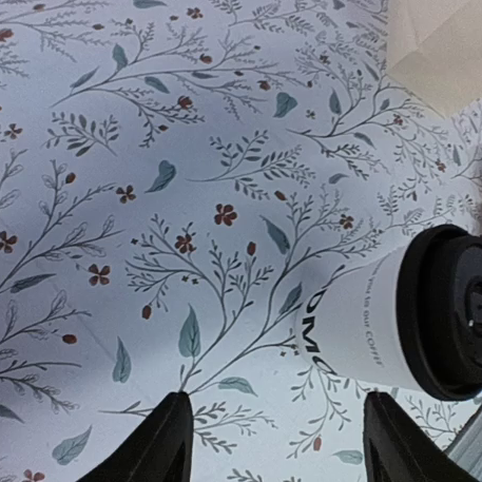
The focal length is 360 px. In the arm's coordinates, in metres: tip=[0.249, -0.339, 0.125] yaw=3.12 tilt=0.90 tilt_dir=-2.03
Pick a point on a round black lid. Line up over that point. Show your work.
Round black lid: pixel (460, 306)
Spot straight below the gripper: (183, 376)
Gap right in the image ≈ 0.083 m
Gap up in the image ≈ 0.032 m
Image right, in the arm's axes = (cos(yaw), sin(yaw)) = (cos(3.12), sin(3.12)) = (-1.000, 0.022)
Image up, in the arm's axes = (-sin(yaw), cos(yaw)) = (-0.022, -1.000)
Move = gap right * image right + gap up * image up = 0.083 * (-1.000, 0.022) + 0.032 * (-0.022, -1.000) = (-0.084, -0.030) m
Goal = tip + move = (0.249, -0.339) + (-0.084, -0.030) = (0.165, -0.369) m
Length of the move = sqrt((-0.084)^2 + (-0.030)^2) = 0.089 m
Lined up to begin with (within 0.02 m)? 0.089 >= 0.02, so no
